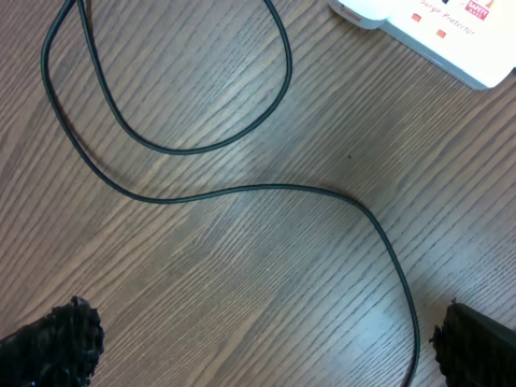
How far laterally do the gripper fingers have to travel to be aligned with the white adapter at <470, 33>? Answer: Right 14.4 centimeters.
fingertips to the white adapter at <470, 33>, forward component along the gripper's axis only? Answer: 21.2 centimeters.
